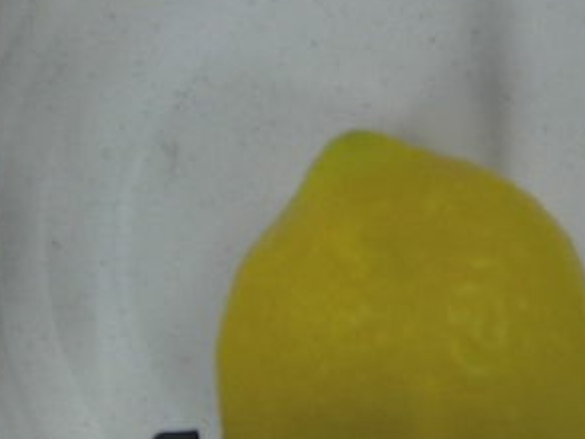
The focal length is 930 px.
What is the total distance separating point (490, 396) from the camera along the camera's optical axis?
4.60 inches

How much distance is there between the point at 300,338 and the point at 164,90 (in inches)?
2.56

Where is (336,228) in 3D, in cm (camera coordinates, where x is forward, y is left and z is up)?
(12.4, -0.6, -0.1)

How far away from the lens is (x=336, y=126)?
16.8 centimetres

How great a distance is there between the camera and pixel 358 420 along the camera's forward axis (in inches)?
4.77

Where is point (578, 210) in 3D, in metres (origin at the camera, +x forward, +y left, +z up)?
(0.168, -0.052, 0.002)

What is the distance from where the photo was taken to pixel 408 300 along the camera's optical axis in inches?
4.64

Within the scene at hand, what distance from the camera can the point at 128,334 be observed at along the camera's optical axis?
7.20 inches

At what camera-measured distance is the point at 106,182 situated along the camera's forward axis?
175 millimetres

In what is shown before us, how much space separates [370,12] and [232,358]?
0.218ft

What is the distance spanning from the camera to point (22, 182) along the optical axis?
0.571ft

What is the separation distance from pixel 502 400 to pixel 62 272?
94 millimetres

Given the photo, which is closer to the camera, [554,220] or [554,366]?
[554,366]

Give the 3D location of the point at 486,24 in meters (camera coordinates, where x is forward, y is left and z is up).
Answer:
(0.160, -0.034, 0.034)

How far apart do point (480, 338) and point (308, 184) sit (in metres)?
0.039

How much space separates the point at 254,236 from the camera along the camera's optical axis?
0.577 feet

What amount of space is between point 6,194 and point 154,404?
4.9 cm

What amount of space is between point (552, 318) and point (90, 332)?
0.315 ft

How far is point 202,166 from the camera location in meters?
0.173

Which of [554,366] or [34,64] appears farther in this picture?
[34,64]

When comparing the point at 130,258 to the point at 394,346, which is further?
the point at 130,258
